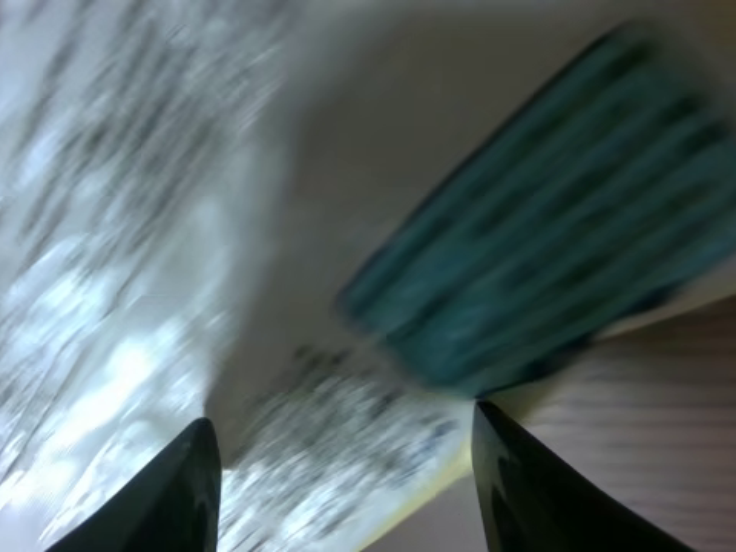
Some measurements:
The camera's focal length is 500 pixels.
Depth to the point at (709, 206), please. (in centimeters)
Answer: The point at (709, 206) sits about 9.6 centimeters away.
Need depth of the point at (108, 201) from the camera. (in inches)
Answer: It's 5.2 inches away.
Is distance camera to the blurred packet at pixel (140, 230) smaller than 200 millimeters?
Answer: Yes.
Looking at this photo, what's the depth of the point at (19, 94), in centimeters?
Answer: 12.9 centimeters or so.
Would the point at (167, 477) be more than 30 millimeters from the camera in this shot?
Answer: Yes.
